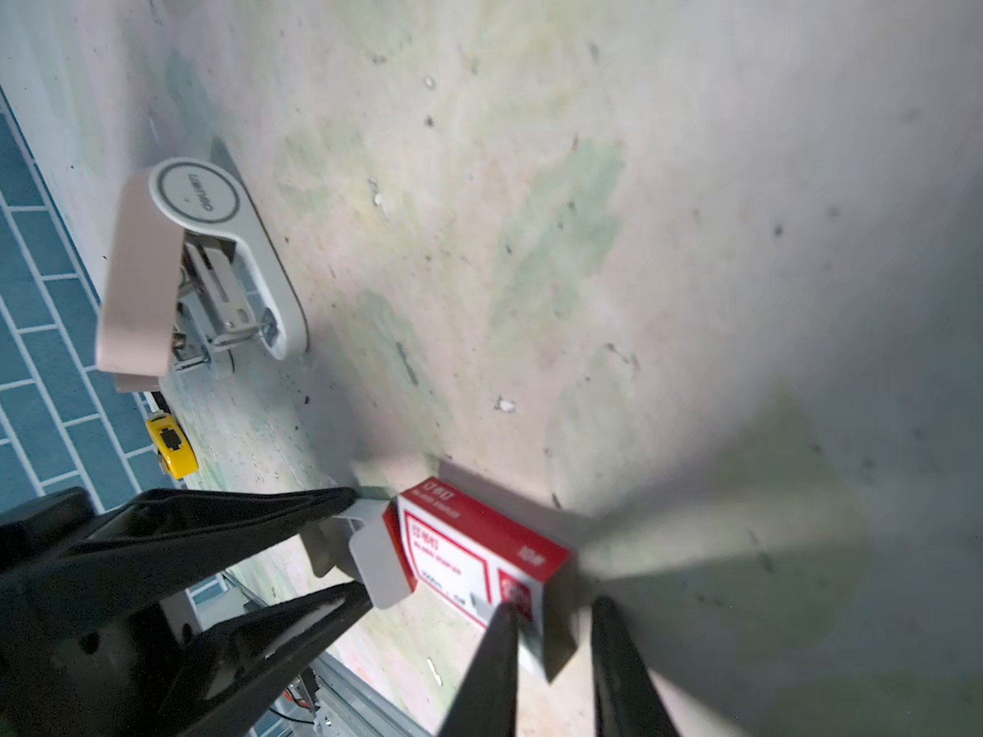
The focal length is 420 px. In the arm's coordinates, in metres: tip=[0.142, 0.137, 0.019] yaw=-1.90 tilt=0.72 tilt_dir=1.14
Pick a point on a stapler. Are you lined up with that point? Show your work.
Stapler: at (198, 285)
Going straight down, the gripper lands at: (545, 623)
Error right in the image ~ -0.140 m
Error up in the image ~ 0.057 m
Image right, in the arm's axes = (cos(yaw), sin(yaw)) = (cos(-1.90), sin(-1.90)) = (-0.323, -0.946)
Image up, in the arm's axes = (-sin(yaw), cos(yaw)) = (0.946, -0.323)
Move = error right * image right + error up * image up = -0.140 * (-0.323, -0.946) + 0.057 * (0.946, -0.323) = (0.099, 0.114) m
Target = tip + move = (0.142, 0.137) + (0.099, 0.114) = (0.241, 0.251) m
Distance to move = sqrt(0.099**2 + 0.114**2) = 0.151 m
Lined up (within 0.02 m)? 0.151 >= 0.02, so no
